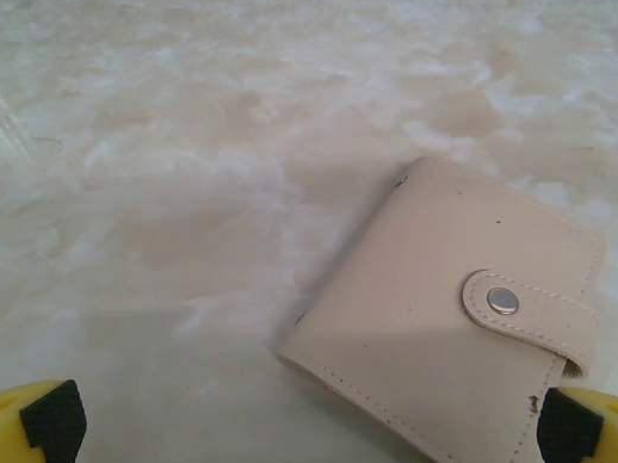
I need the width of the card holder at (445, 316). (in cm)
7.9

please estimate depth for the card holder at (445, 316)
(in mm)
151

